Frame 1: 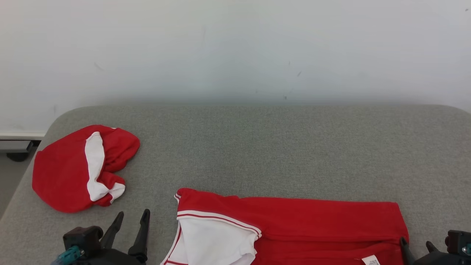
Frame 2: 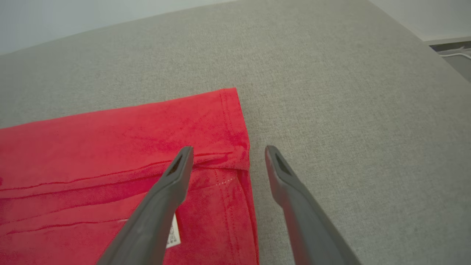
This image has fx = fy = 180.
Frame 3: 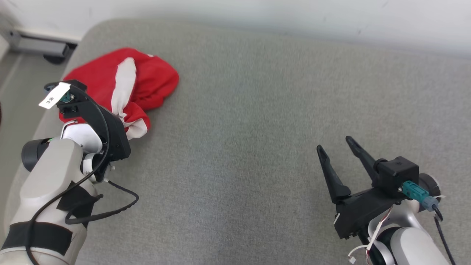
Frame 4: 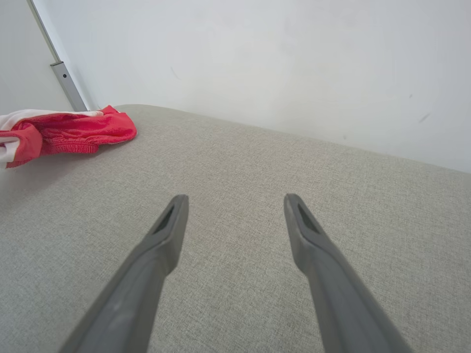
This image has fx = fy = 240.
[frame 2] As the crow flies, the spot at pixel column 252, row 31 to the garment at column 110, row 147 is 0.230 metres.
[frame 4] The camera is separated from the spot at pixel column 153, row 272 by 0.072 metres.
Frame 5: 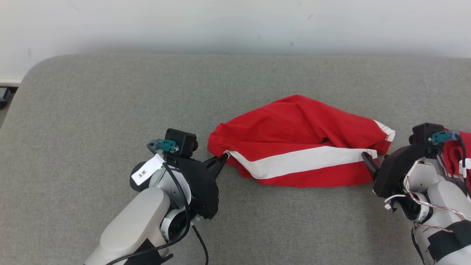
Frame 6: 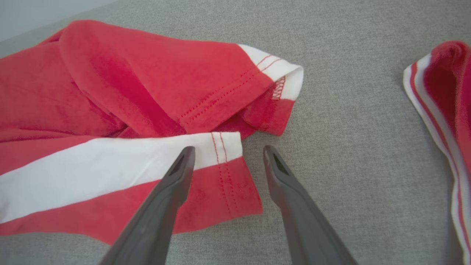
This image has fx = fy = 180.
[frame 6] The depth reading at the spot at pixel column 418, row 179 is 0.112 metres.
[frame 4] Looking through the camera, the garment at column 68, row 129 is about 0.342 metres away.
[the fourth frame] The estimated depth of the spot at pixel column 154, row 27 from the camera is 0.570 metres.
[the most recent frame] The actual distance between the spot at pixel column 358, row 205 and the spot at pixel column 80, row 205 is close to 0.184 metres.
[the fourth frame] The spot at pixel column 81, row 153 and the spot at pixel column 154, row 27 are 0.386 metres apart.
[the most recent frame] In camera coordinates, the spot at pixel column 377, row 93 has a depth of 0.133 metres.
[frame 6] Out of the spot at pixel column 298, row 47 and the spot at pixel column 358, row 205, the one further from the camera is the spot at pixel column 298, row 47.
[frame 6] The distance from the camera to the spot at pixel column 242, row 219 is 0.124 metres.
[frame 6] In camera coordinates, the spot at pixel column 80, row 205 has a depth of 0.116 metres.
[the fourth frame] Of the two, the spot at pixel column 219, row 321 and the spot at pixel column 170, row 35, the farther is the spot at pixel column 170, row 35.
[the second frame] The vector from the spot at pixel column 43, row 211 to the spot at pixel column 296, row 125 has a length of 0.238 metres.
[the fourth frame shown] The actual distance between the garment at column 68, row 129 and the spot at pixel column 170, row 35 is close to 0.352 metres.
